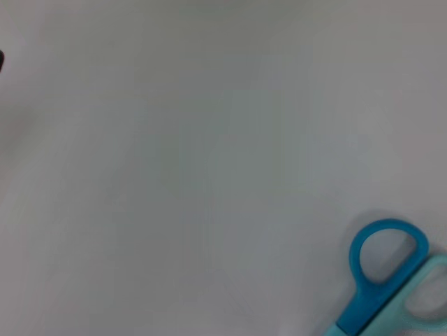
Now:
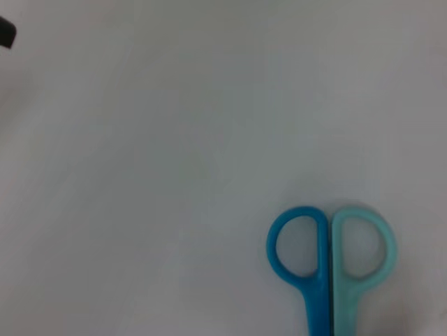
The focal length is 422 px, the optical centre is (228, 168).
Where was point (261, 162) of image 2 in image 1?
[240, 165]
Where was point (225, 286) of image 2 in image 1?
[215, 283]
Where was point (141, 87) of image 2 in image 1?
[128, 107]
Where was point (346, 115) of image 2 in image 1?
[311, 115]
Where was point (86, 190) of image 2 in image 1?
[85, 205]
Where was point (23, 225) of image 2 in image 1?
[30, 241]
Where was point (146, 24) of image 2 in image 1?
[129, 51]
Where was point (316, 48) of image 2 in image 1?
[280, 58]
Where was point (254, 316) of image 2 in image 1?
[244, 309]
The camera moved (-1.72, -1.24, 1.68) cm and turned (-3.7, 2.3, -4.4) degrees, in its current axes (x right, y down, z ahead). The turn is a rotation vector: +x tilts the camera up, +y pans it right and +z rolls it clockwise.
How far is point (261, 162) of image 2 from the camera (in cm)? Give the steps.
Same point in image 1: (240, 165)
Lens distortion: small
Without the rotation = (240, 165) rotated by (3.7, -2.3, 4.4) degrees = (224, 138)
Shift in x = 224 - 261 = -37 px
Pixels from centre = 224 - 228 = -4 px
Depth = (focal length · move right - pixels from centre · move ahead) / shift = (422 · (-1.72) - (-4) · 1.68) / (-37) = (-725.84 - (-6.72)) / (-37) = -719.12 / (-37) = 19.4 cm
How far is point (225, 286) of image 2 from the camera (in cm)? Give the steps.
Same point in image 1: (215, 283)
Lens distortion: small
Without the rotation = (215, 283) rotated by (3.7, -2.3, 4.4) degrees = (191, 252)
Shift in x = 191 - 225 = -34 px
Pixels from centre = 191 - 228 = -37 px
Depth = (focal length · move right - pixels from centre · move ahead) / shift = (422 · (-1.72) - (-37) · 1.68) / (-34) = (-725.84 - (-62.16)) / (-34) = -663.68 / (-34) = 19.5 cm
